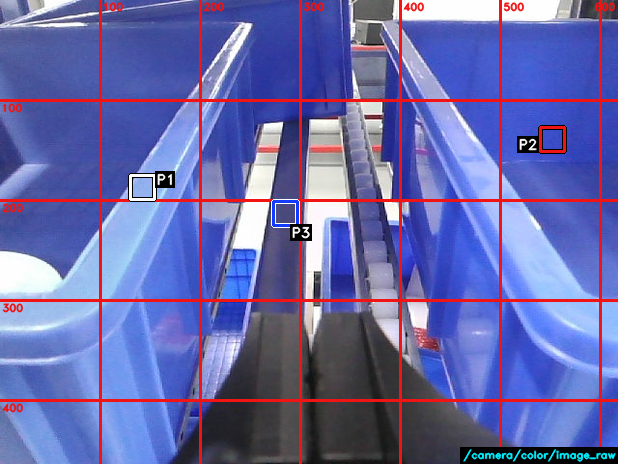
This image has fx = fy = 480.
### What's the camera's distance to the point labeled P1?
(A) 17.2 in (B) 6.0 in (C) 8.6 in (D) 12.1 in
C

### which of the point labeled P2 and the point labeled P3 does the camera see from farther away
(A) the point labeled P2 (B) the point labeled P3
A

